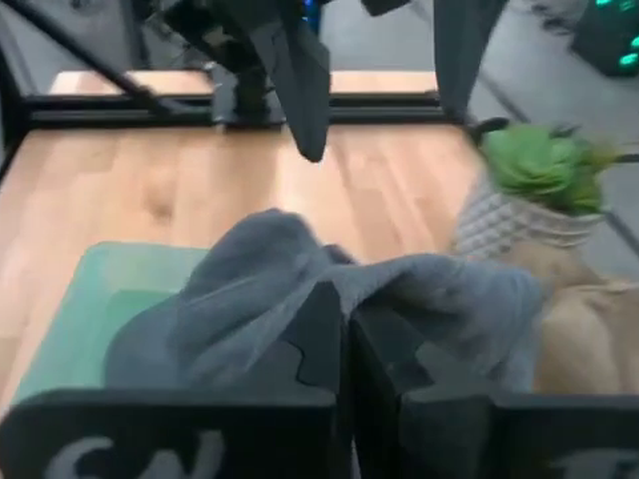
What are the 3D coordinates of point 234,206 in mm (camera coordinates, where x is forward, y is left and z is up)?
(579, 115, 44)

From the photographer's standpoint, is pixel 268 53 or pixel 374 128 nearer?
pixel 268 53

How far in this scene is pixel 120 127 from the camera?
2.209 feet

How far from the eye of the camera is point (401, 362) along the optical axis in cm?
6.7

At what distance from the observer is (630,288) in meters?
0.370

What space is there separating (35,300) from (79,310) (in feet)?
0.189

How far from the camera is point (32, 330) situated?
1.389ft

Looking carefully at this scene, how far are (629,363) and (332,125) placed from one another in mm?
589

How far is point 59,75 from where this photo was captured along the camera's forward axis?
27.91 inches

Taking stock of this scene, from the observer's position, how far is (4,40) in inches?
22.04

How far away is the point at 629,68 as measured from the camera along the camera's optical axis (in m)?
2.930

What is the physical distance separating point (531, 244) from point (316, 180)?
0.986 feet

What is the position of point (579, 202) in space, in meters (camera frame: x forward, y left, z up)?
(0.476, -0.278, 0.039)

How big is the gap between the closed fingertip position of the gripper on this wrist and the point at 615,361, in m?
0.325

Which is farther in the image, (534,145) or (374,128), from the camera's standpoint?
(374,128)

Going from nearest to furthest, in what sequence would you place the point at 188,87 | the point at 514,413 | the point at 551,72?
the point at 514,413, the point at 188,87, the point at 551,72

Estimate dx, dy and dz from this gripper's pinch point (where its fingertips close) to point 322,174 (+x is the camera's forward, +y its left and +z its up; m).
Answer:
(0.537, 0.000, 0.115)

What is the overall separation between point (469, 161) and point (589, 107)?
93.17 inches

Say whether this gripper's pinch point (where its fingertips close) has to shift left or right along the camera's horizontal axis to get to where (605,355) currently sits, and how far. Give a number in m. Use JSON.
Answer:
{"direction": "right", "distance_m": 0.210}

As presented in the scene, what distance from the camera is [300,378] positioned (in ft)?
0.200

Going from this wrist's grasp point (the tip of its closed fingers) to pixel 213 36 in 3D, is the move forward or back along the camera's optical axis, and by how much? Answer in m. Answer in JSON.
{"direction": "forward", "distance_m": 0.100}

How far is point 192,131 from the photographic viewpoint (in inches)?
27.08

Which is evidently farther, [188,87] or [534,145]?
[188,87]

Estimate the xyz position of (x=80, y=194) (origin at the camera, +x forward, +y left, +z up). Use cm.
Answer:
(56.3, 32.4, 6.1)

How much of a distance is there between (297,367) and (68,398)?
0.035 m

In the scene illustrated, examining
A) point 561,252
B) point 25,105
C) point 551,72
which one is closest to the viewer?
point 561,252

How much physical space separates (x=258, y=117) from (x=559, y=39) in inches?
136.96
